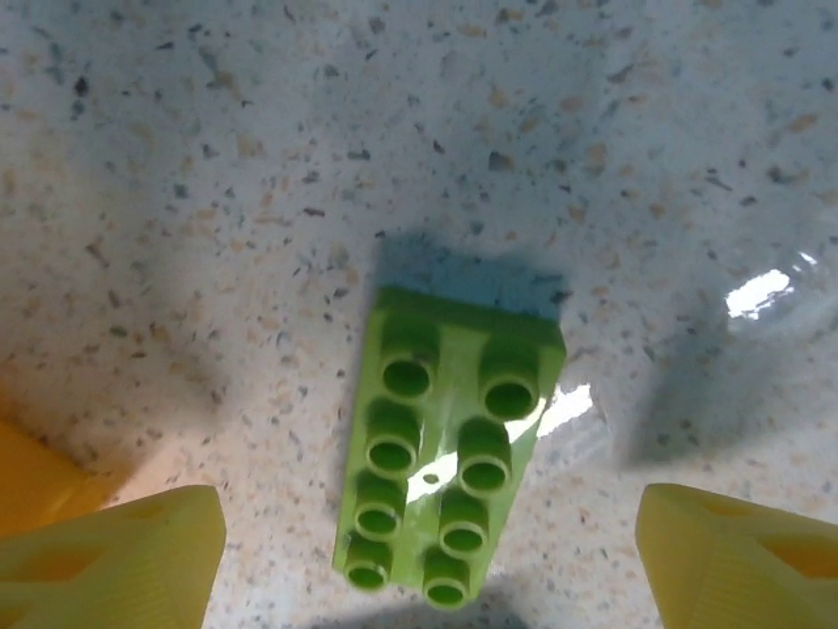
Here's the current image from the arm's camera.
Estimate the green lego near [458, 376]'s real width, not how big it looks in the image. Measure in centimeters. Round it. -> 3 cm
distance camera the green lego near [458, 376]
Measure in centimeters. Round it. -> 8 cm
